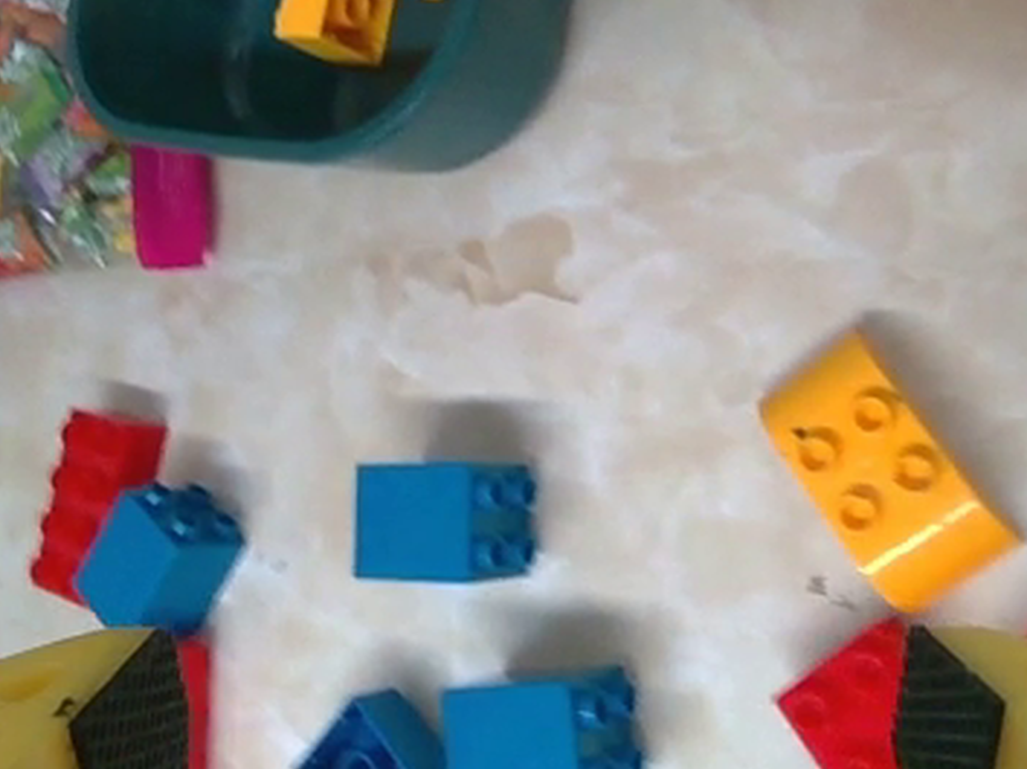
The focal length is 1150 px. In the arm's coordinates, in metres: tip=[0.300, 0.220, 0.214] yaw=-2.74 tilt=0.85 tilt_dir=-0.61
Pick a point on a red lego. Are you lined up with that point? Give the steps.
Red lego: at (871, 706)
Going straight down, the gripper lands at: (992, 581)
Offset right in the picture ≈ -0.025 m
Offset up in the picture ≈ -0.026 m
Picture right, in the arm's axes = (cos(yaw), sin(yaw)) = (cos(-2.74), sin(-2.74)) = (-0.920, -0.391)
Picture up, in the arm's axes = (-sin(yaw), cos(yaw)) = (0.391, -0.920)
Move = offset right × picture right + offset up × picture up = -0.025 × (-0.920, -0.391) + (-0.026) × (0.391, -0.920) = (0.013, 0.034) m
Target = tip + move = (0.300, 0.220) + (0.013, 0.034) = (0.313, 0.254) m
Length of the move = √(0.013² + 0.034²) = 0.036 m
Lined up (within 0.02 m)? 0.036 ≥ 0.02, so no
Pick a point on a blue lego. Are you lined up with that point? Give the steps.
Blue lego: at (538, 744)
Going straight down, the gripper lands at: (992, 581)
Offset right in the picture ≈ -0.103 m
Offset up in the picture ≈ -0.039 m
Picture right, in the arm's axes = (cos(yaw), sin(yaw)) = (cos(-2.74), sin(-2.74)) = (-0.920, -0.391)
Picture up, in the arm's axes = (-sin(yaw), cos(yaw)) = (0.391, -0.920)
Move = offset right × picture right + offset up × picture up = -0.103 × (-0.920, -0.391) + (-0.039) × (0.391, -0.920) = (0.080, 0.076) m
Target = tip + move = (0.300, 0.220) + (0.080, 0.076) = (0.380, 0.296) m
Length of the move = √(0.080² + 0.076²) = 0.110 m
Lined up (within 0.02 m)? 0.110 ≥ 0.02, so no
